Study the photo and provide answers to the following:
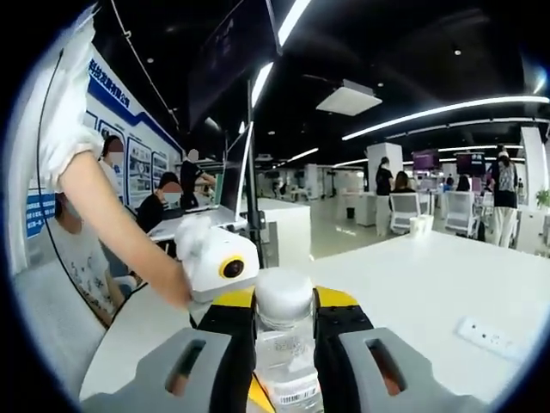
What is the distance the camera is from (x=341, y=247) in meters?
2.771

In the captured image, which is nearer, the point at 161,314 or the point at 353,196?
the point at 161,314

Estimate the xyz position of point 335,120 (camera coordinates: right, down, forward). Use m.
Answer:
(1.293, -2.231, 3.989)

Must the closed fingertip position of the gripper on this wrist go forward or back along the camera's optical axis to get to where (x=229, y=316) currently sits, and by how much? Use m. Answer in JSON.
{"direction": "back", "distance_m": 0.054}

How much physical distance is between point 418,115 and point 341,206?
3.251 metres

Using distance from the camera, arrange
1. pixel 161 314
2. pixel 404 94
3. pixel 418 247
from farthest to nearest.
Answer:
1. pixel 404 94
2. pixel 418 247
3. pixel 161 314

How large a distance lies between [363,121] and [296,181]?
2.626 meters

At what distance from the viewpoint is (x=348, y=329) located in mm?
63

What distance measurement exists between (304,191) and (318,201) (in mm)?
511

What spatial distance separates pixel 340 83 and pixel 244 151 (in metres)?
2.860

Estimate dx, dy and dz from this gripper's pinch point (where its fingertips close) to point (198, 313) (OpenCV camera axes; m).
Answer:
(-0.092, 0.044, 0.012)

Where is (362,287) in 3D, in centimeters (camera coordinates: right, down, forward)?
(17.8, 17.7, 35.6)

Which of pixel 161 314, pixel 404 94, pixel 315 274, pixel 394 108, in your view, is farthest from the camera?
pixel 394 108

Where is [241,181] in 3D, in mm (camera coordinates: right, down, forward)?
(-96, -66, 406)

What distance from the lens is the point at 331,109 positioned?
308.9 cm

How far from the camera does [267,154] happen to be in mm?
5121

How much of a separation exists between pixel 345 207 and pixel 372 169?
1.529 meters

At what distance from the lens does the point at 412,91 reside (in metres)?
2.161

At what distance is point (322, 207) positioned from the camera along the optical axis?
5.088m

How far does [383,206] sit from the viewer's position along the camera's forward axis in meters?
2.951

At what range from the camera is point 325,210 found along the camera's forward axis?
5055 mm

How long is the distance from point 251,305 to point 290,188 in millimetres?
5322

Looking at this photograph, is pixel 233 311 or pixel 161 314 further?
pixel 161 314

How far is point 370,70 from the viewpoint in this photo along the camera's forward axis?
193.0 cm

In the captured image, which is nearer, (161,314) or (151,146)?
(161,314)

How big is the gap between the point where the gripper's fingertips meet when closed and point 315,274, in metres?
0.347

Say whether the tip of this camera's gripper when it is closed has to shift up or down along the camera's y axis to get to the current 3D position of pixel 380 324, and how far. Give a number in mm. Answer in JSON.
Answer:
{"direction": "down", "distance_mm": 138}
